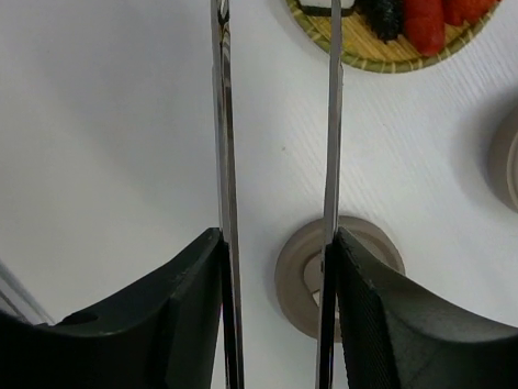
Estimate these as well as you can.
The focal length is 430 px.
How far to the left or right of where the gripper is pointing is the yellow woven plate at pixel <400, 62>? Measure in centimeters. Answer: right: 9.5 centimeters
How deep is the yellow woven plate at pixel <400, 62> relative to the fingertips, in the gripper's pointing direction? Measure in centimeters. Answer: 20.7 centimeters
